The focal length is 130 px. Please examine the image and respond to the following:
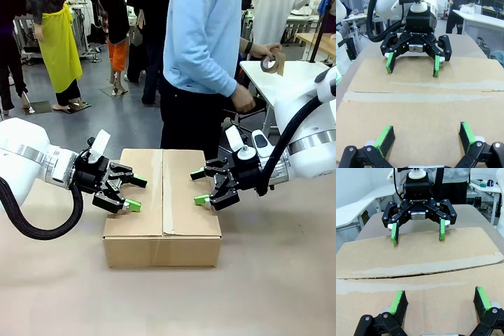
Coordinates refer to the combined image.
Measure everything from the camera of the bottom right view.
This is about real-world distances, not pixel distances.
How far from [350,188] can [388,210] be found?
1.978m

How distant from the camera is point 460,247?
8.72 inches

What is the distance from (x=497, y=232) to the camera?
0.431m

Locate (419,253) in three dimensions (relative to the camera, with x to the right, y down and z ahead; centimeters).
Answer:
(-0.1, 0.2, 22.3)

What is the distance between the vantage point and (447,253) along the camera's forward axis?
21.3 centimetres

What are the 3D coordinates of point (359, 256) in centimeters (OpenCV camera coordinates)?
(-12.4, 0.8, 23.9)

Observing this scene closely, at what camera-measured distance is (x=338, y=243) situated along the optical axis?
1.412m

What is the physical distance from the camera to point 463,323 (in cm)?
11.1

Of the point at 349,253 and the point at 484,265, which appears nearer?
the point at 484,265

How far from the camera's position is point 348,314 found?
131 millimetres

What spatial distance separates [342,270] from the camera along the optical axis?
0.659 ft

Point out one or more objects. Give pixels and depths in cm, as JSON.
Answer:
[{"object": "brown table", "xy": [475, 217], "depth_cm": 54.4}, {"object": "box", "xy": [423, 255], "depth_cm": 21.6}]

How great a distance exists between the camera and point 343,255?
0.246m

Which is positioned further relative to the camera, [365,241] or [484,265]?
[365,241]

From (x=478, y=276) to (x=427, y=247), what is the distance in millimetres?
107

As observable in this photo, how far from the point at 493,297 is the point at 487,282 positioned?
0.092 feet

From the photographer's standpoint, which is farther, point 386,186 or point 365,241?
point 386,186

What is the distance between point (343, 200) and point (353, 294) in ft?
6.174
